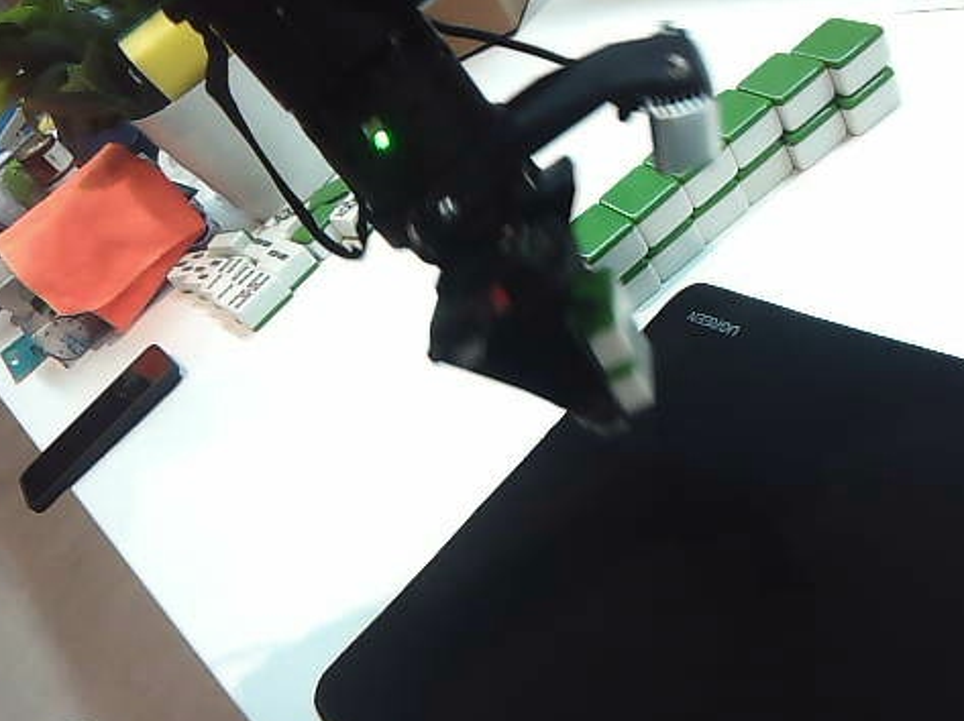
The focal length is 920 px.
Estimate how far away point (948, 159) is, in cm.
46.4
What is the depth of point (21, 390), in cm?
93.6
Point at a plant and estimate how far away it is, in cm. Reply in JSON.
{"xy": [49, 47], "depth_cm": 74.9}
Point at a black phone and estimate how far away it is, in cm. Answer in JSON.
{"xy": [100, 428], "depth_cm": 73.5}
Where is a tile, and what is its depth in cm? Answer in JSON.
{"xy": [622, 355], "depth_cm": 35.1}
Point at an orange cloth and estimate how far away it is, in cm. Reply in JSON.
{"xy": [96, 237], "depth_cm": 84.6}
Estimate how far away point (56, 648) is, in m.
2.043
